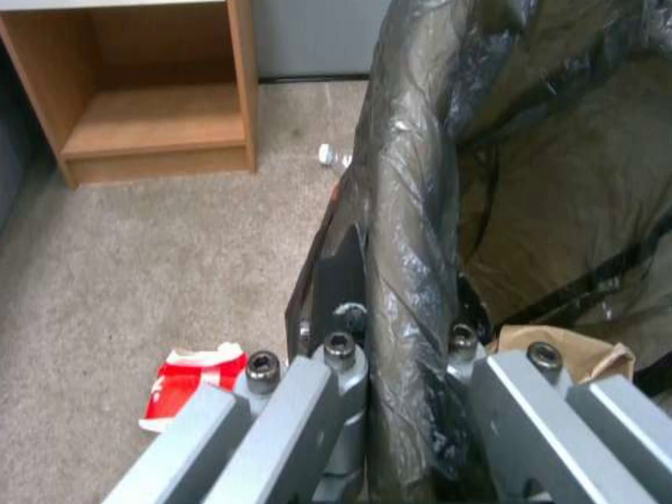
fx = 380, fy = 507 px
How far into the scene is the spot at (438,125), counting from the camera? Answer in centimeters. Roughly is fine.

12 cm

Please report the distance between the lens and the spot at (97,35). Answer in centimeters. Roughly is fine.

88 cm

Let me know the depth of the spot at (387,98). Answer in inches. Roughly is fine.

5 in

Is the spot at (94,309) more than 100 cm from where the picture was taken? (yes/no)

No

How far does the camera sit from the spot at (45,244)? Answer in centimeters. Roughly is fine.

67 cm

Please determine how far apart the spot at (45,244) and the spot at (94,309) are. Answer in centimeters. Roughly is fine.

18 cm

